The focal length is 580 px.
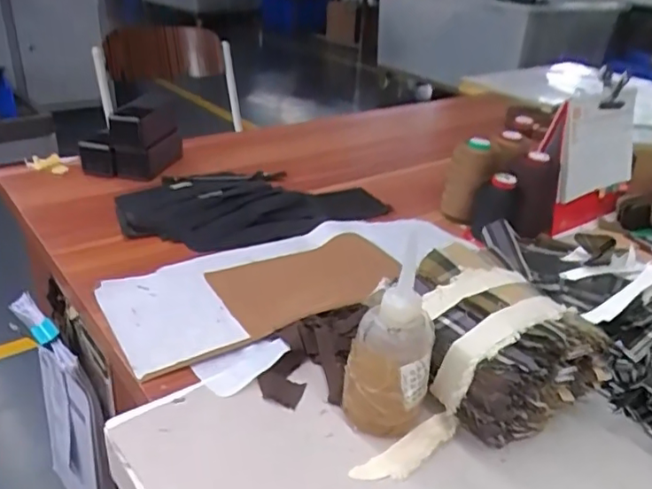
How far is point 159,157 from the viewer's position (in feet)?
2.868

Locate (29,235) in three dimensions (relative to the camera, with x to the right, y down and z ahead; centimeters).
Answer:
(-35.1, -1.1, 68.9)

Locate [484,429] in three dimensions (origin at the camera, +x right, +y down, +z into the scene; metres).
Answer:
(0.121, 0.141, 0.444)

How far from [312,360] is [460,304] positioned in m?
0.144

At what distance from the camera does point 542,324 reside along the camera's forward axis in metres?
0.466

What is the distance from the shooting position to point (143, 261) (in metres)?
0.677

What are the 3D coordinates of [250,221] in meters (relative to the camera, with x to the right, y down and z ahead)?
(-0.102, -0.030, 0.783)

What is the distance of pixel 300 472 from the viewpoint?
1.405 feet

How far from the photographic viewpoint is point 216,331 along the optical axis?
1.872ft

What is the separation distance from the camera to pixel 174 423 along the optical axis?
1.509 ft

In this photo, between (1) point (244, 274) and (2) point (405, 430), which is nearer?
(2) point (405, 430)

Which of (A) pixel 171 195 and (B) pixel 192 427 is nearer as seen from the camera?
(B) pixel 192 427

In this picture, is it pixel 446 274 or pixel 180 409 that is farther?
pixel 446 274

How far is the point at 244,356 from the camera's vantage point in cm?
53.4

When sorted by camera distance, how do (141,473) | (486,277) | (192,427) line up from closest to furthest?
(141,473), (192,427), (486,277)

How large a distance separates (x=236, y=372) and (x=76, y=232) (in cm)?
33.7

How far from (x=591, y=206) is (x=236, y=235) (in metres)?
0.514

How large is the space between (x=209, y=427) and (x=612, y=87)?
2.314 ft

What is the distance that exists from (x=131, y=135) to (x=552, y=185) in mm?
601

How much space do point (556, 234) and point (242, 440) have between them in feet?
1.814

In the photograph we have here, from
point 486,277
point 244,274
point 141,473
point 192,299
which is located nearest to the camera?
point 141,473

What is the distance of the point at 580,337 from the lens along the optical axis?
0.466 meters

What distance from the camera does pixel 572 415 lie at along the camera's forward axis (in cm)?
50.6
